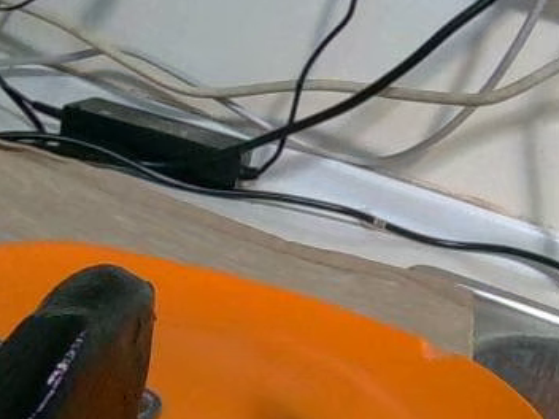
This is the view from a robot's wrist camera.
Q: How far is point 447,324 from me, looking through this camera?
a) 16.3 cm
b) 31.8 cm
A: b
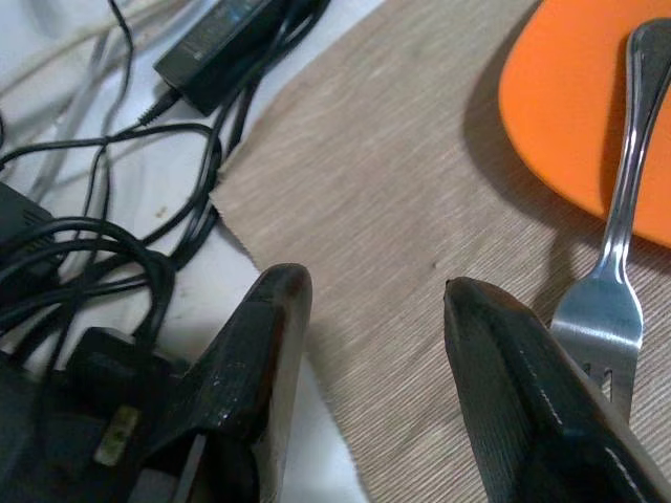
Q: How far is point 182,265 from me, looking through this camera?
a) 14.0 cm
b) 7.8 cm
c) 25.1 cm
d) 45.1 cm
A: c
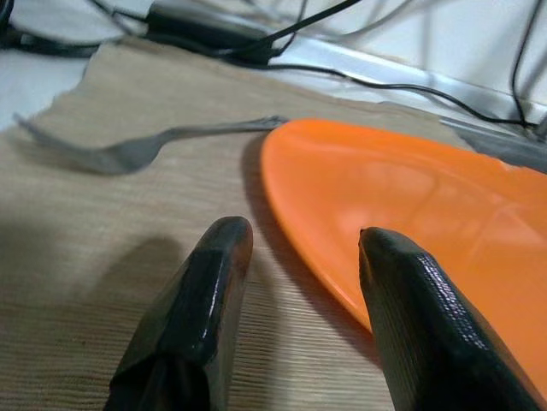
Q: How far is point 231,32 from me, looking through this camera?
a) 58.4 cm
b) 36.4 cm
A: b
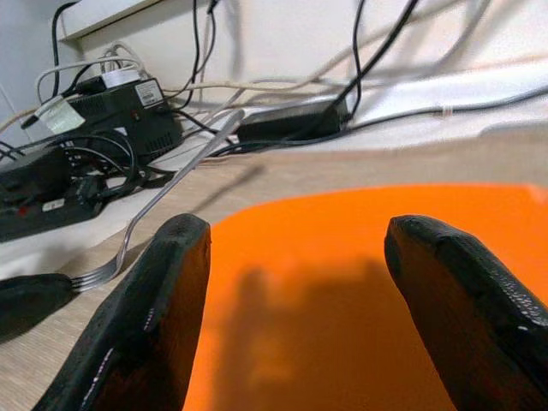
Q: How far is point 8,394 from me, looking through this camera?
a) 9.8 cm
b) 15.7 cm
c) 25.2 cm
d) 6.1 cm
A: b
